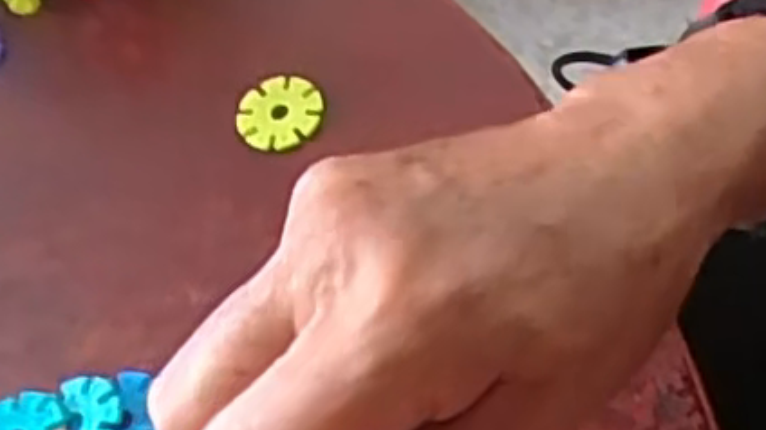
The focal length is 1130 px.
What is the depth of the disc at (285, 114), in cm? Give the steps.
Opposite edges: (235, 114), (325, 114)
Physical size: about 3.4 cm
Apparent size = 325 - 235 = 90 px
Depth = focal length * physical size / apparent size = 1130 * 3.4 / 90 = 42.7 cm
